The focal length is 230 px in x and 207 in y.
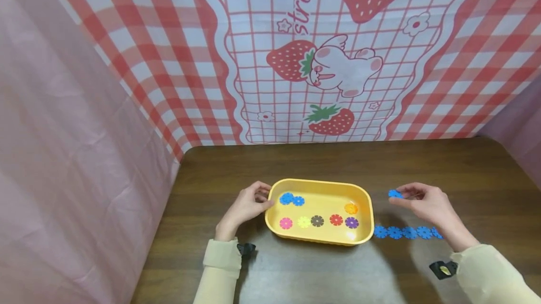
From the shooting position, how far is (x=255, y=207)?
506mm

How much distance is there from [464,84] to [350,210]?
446 millimetres

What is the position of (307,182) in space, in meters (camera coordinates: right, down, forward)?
(0.100, 0.094, 0.626)

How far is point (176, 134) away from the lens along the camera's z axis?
71.0 cm

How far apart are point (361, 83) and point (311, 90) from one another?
116 mm

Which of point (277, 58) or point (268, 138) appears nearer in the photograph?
point (277, 58)

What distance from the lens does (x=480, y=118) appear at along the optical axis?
2.158 feet

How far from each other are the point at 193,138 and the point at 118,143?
31.2 centimetres

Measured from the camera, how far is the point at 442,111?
2.110 ft

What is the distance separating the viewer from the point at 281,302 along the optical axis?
46.6 centimetres

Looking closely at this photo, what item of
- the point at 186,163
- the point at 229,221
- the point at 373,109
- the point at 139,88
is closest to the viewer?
the point at 229,221

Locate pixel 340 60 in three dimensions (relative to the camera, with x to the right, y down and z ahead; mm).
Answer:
(148, -213, 489)

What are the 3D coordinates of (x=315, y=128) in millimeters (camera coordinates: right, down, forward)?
(137, -78, 697)

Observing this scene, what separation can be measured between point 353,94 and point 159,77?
472mm

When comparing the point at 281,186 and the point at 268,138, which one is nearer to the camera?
the point at 281,186

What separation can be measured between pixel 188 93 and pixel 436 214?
2.019 ft

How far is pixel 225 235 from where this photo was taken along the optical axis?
1.519 ft

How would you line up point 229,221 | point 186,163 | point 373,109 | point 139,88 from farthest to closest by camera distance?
point 186,163, point 373,109, point 139,88, point 229,221

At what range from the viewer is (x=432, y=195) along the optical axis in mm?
431

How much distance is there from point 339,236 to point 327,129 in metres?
0.337

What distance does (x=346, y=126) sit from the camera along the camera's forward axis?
69.0cm

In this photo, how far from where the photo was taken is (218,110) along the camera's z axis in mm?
653

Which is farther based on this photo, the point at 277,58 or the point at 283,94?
the point at 283,94
